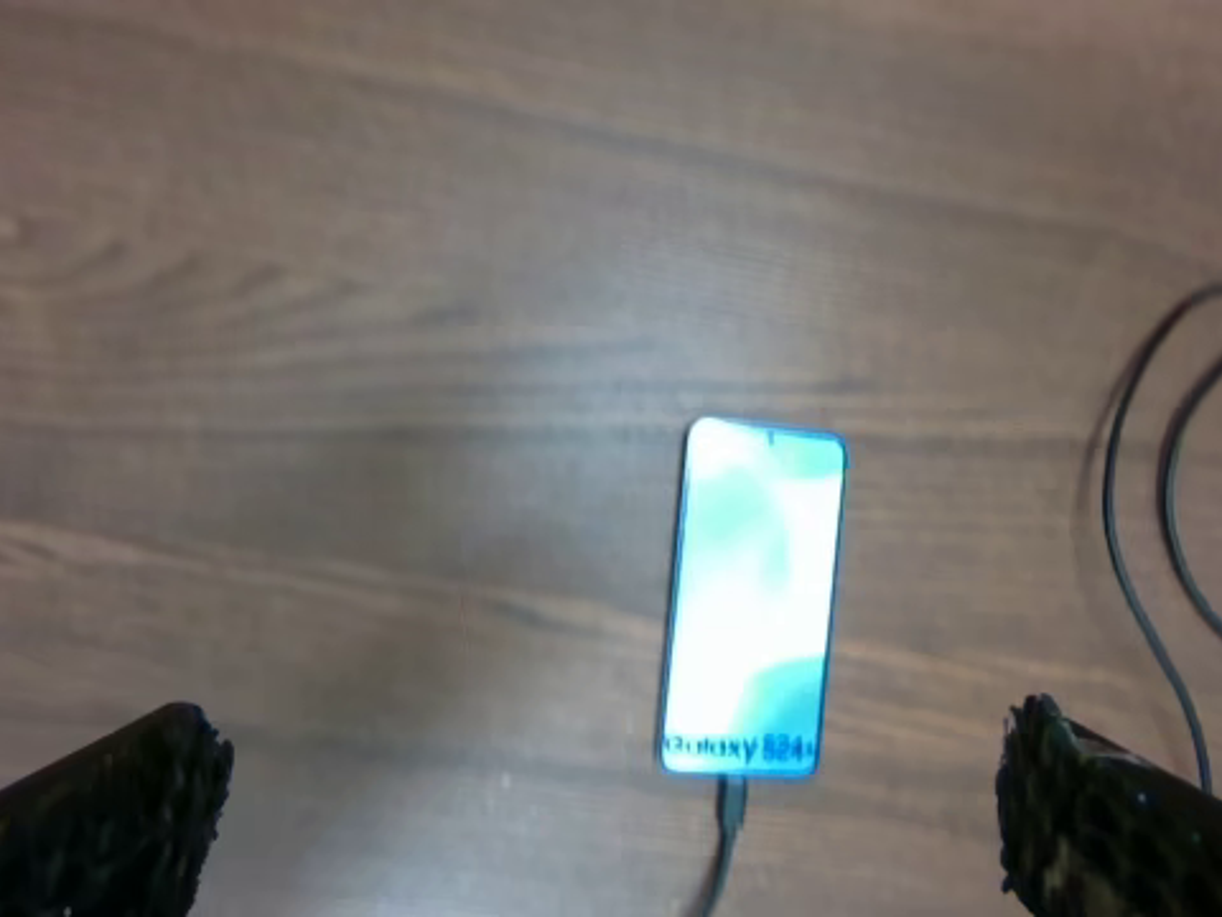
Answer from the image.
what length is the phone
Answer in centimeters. 15.9 centimetres
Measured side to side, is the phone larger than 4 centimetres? yes
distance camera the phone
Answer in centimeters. 37.5 centimetres
